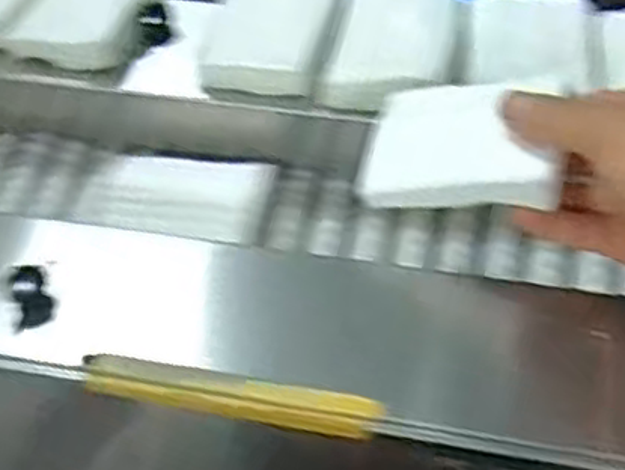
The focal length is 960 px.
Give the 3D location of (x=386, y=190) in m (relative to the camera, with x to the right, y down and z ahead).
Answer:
(0.038, -0.023, 0.499)

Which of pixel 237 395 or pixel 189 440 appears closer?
pixel 237 395

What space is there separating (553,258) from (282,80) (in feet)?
0.646

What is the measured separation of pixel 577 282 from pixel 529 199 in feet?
0.439

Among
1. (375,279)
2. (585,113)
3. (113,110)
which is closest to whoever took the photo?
(585,113)

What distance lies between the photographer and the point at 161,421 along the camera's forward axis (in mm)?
710

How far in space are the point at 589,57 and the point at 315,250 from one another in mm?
202

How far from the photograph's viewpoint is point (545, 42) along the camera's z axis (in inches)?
23.31

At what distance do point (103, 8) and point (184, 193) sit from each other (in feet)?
0.453

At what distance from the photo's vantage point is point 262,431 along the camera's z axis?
0.716 metres

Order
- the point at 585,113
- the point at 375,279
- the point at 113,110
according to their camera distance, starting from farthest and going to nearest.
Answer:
the point at 113,110, the point at 375,279, the point at 585,113

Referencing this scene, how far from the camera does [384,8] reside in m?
0.614

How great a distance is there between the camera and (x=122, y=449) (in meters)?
0.703

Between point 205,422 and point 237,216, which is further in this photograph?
point 205,422

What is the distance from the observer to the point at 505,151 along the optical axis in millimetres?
477

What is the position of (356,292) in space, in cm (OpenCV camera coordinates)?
(2.7, 3.6, 59.6)

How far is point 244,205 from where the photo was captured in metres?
0.606

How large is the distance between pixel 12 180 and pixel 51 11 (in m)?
0.118

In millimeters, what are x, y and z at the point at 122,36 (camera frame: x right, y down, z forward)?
(-126, -132, 635)

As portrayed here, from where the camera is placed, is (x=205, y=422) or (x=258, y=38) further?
(x=205, y=422)

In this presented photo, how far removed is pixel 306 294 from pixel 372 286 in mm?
48

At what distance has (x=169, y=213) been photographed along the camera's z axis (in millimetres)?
619

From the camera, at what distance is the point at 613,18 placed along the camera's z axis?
616 mm
